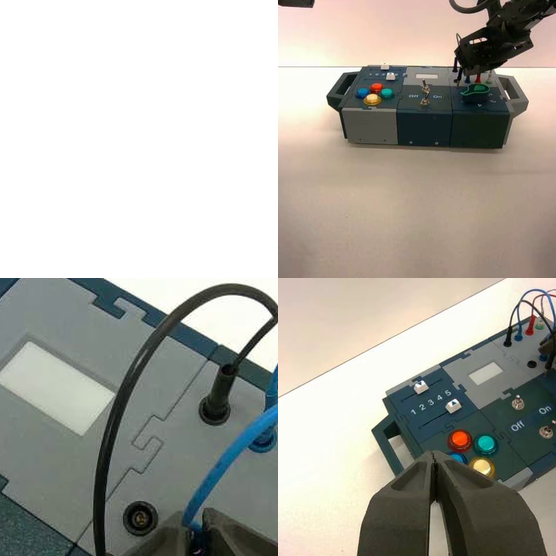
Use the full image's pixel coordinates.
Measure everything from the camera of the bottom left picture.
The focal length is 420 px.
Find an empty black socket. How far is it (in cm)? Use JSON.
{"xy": [139, 517], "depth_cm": 16.4}
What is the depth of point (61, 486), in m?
0.168
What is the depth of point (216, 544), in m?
0.113
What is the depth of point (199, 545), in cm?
13.7
